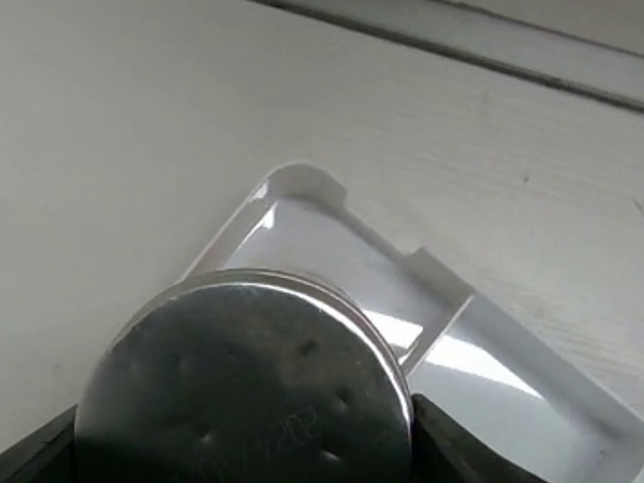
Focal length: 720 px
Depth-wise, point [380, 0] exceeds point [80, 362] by 40 millimetres.
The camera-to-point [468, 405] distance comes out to 265 millimetres.
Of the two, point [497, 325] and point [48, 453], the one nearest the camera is point [48, 453].
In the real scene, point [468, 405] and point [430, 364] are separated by 21 millimetres, point to point.
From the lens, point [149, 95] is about 290 millimetres away.
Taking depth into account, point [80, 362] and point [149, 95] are 109 millimetres apart.
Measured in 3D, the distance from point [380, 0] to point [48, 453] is 249 millimetres.
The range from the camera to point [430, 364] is 266 millimetres.
